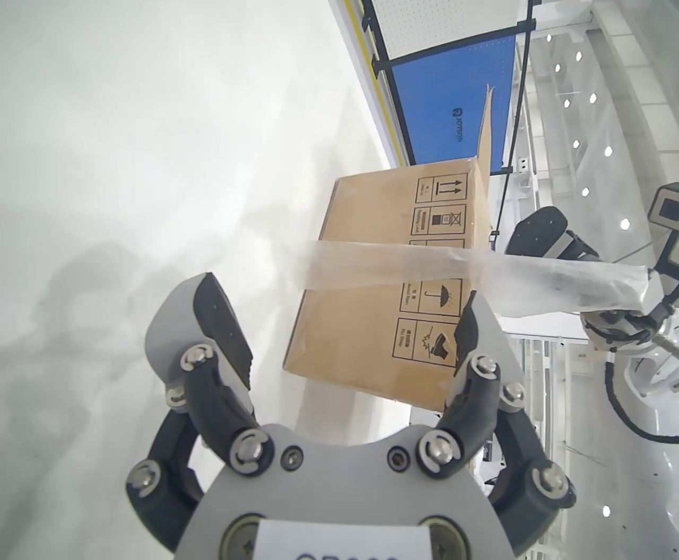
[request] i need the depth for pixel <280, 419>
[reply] Measured from the camera, pixel <280, 419> is 23.9 cm away.
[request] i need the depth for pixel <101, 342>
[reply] Measured from the camera, pixel <101, 342> is 11.8 cm away.
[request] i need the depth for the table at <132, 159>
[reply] Measured from the camera, the table at <132, 159> is 12.8 cm away.
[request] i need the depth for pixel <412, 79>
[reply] Measured from the camera, pixel <412, 79> is 207.0 cm away.
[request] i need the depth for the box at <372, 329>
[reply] Measured from the camera, the box at <372, 329> is 21.8 cm away.
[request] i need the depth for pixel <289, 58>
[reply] Measured from the camera, pixel <289, 58> is 23.5 cm away.
